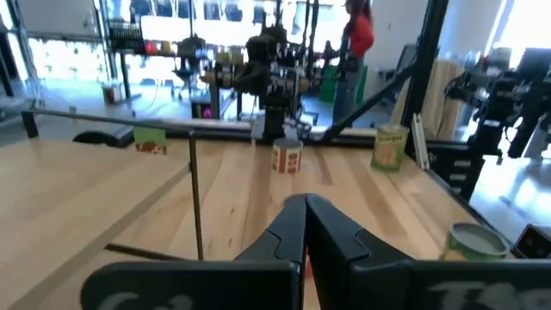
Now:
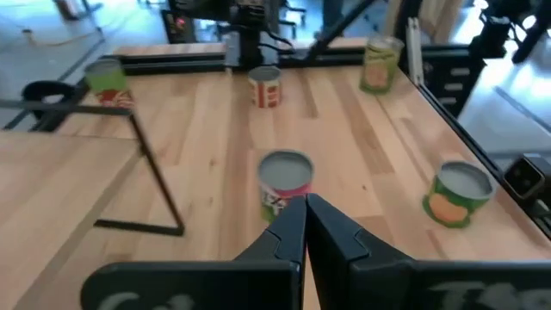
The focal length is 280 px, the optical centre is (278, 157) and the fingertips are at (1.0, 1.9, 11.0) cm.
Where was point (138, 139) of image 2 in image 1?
[188, 158]
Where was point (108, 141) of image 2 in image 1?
[163, 157]
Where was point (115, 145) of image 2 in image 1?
[169, 159]
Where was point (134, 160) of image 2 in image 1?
[181, 175]
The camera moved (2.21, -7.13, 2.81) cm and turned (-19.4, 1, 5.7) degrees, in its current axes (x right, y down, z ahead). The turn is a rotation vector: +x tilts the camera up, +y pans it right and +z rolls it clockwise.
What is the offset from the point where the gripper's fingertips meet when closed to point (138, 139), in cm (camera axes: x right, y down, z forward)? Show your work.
Same point in image 1: (188, 158)
Lens distortion: small
With the camera's turn undone = (188, 158) rotated by (19.4, -1, -5.7) degrees = (173, 69)
Shift in y = 69 - 139 = -70 px
Pixels from centre = 69 - 157 = -88 px
Depth = (focal length × move down - pixels from centre × move ahead) / shift = (280 × (-7.13) - (-88) × 2.81) / (-70) = (-1996.4 - (-247.28)) / (-70) = -1749.12 / (-70) = 25.0 cm
Right of the camera = (x - centre x) × depth / focal length = (138 - 278) × 25.0 / 280 = -12.5 cm
Down from the camera = (y - centre y) × depth / focal length = (139 - 157) × 25.0 / 280 = -1.6 cm
Offset = (right, down, depth) - fingertips = (-12.5, -1.6, 25.0) - (1.0, 1.9, 11.0) = (-13.5, -3.5, 14.0) cm
Would closing now pinch that exact spot? no
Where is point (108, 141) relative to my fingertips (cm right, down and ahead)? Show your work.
Same point in image 1: (163, 157)
Lens distortion: small
With the camera's turn undone = (163, 157) rotated by (19.4, -1, -5.7) degrees = (147, 71)
Shift in y = 71 - 141 = -70 px
Pixels from centre = 71 - 157 = -86 px
Depth = (focal length × move down - pixels from centre × move ahead) / shift = (280 × (-7.13) - (-86) × 2.81) / (-70) = (-1996.4 - (-241.66)) / (-70) = -1754.74 / (-70) = 25.1 cm
Right of the camera ≈ -15.4 cm
Down from the camera ≈ -1.5 cm
Offset = (right, down, depth) - fingertips = (-15.4, -1.5, 25.1) - (1.0, 1.9, 11.0) = (-16.4, -3.4, 14.1) cm
Would closing now pinch that exact spot? no
